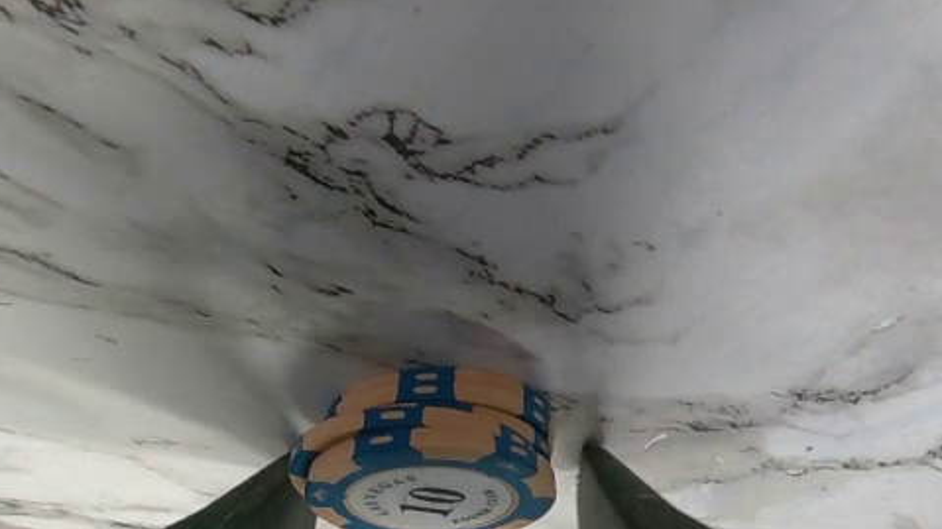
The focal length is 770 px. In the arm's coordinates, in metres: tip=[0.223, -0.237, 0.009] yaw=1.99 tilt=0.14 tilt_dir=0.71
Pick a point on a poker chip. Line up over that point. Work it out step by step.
Poker chip: at (404, 484)
Where the gripper would land: (444, 464)
Gap right in the image ≈ -0.005 m
Gap up in the image ≈ 0.025 m (measured in the arm's xy plane; from this camera angle, the point appears below the landing spot)
Image right, in the arm's axes = (cos(yaw), sin(yaw)) = (cos(1.99), sin(1.99)) = (-0.407, 0.913)
Image up, in the arm's axes = (-sin(yaw), cos(yaw)) = (-0.913, -0.407)
Move = gap right · image right + gap up · image up = -0.005 · (-0.407, 0.913) + 0.025 · (-0.913, -0.407) = (-0.021, -0.015) m
New position = tip + move = (0.223, -0.237) + (-0.021, -0.015) = (0.202, -0.252) m
Length of the move = √((-0.021)² + (-0.015)²) = 0.026 m
Lined up before the move (within 0.02 m)? 0.026 ≥ 0.02, so no
